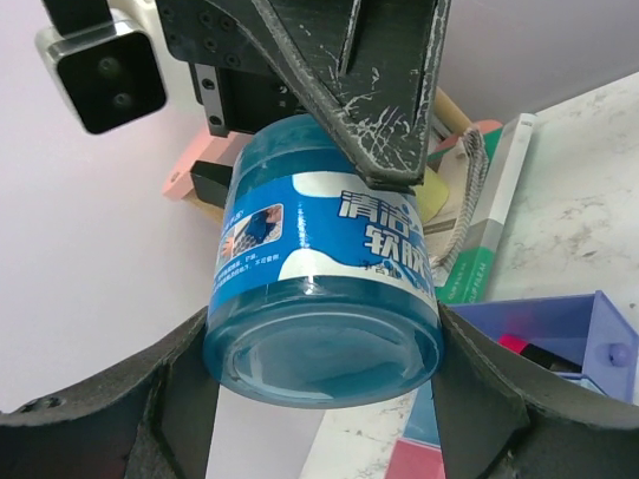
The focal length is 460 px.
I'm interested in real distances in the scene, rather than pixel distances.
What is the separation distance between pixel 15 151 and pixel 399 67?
52.3 cm

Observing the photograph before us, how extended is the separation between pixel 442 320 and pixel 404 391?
0.025 metres

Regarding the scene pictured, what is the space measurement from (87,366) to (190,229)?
0.201 m

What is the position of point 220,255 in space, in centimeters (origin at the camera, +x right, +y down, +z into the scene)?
(-2.7, 0.5, 12.9)

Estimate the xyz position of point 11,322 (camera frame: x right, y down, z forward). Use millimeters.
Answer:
(-318, 86, 479)

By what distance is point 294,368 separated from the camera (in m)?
0.124

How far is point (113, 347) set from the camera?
0.530 metres

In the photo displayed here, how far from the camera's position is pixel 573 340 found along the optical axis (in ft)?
1.410

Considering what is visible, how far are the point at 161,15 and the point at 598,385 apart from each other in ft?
1.207

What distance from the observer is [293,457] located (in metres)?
0.627

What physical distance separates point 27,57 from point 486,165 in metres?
0.573

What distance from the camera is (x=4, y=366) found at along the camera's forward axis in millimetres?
470

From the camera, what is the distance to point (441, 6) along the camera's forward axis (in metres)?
0.120

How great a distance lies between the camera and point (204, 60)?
18.6 cm

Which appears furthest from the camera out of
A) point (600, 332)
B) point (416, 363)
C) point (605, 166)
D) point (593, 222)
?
point (605, 166)

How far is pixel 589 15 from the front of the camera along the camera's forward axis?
0.620 m

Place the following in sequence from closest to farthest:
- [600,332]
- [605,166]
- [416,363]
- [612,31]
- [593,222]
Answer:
[416,363], [600,332], [593,222], [605,166], [612,31]

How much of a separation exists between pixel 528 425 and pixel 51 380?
0.542m

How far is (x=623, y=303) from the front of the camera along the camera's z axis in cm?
41.8

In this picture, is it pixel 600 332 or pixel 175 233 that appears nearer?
pixel 600 332

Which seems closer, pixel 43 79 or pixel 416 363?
pixel 416 363

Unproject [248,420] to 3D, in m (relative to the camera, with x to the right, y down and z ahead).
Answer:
(-0.093, 0.239, 0.603)

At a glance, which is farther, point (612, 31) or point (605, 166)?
point (612, 31)
